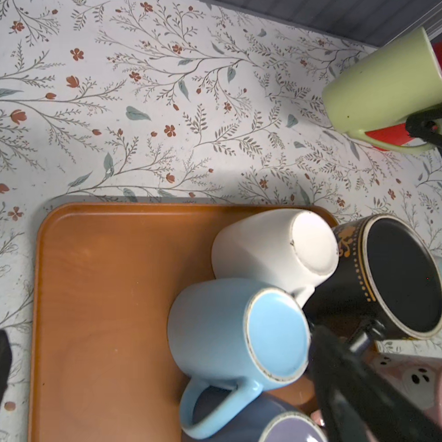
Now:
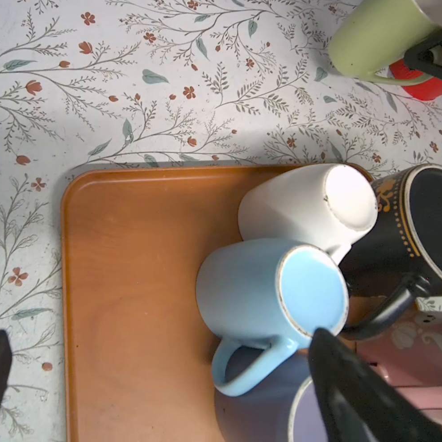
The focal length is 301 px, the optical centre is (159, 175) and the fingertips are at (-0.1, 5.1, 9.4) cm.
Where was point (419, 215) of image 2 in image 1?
[375, 262]
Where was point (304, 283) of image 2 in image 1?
[270, 325]
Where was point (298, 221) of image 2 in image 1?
[266, 263]
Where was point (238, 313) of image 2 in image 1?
[207, 352]
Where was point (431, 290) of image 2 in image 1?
[386, 334]
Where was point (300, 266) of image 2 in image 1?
[266, 308]
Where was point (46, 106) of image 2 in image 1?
[29, 135]
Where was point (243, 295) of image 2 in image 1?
[213, 335]
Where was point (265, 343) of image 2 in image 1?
[232, 384]
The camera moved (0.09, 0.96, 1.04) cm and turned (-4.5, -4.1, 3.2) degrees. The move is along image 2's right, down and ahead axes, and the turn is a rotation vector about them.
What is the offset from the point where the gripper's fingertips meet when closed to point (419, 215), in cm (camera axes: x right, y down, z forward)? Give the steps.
Match in image 1: (375, 262)
Lens distortion: small, but non-square pixels can throw off triangulation
Depth ≈ 24.2 cm
Right of the camera ≈ 21.0 cm
Down from the camera ≈ 3.0 cm
From the fingertips = (right, down, depth) - fingertips = (21.0, 3.0, 24.2) - (-0.1, 5.1, 9.4) = (21.1, -2.1, 14.8) cm
If I closed now, would that point be between the fingertips? no
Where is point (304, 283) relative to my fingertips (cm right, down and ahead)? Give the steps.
Match in image 1: (270, 325)
Lens distortion: small, but non-square pixels can throw off triangulation
Depth ≈ 20.4 cm
Right of the camera ≈ 9.8 cm
Down from the camera ≈ 6.9 cm
From the fingertips = (right, down, depth) - fingertips = (9.8, 6.9, 20.4) - (-0.1, 5.1, 9.4) = (9.9, 1.8, 11.0) cm
If I closed now, would that point be between the fingertips? no
